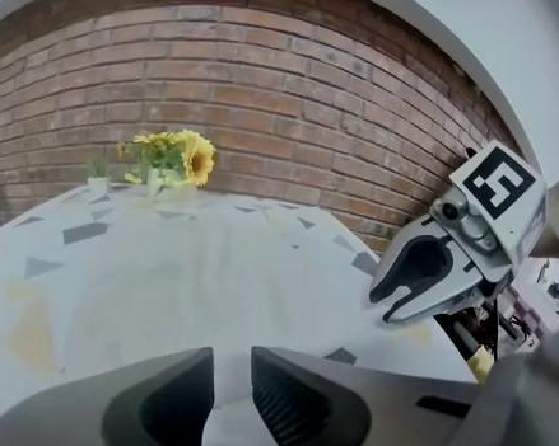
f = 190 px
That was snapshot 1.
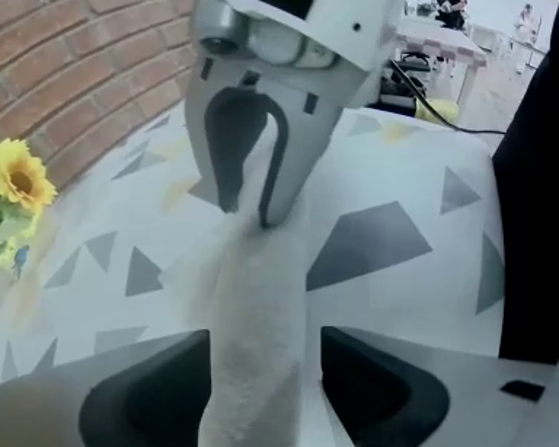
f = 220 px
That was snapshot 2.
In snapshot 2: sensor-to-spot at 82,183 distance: 31.1 cm.
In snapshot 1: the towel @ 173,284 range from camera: 17.8 cm.
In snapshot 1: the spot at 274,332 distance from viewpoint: 16.1 cm.
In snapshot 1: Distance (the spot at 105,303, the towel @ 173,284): 7.3 cm.
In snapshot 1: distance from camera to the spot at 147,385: 4.3 cm.
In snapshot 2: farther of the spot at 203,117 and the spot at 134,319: The spot at 134,319.
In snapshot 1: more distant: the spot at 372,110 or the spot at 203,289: The spot at 372,110.
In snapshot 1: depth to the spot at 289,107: 50.7 cm.
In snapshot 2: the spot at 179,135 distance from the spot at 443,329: 42.7 cm.
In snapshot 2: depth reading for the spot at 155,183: 27.1 cm.
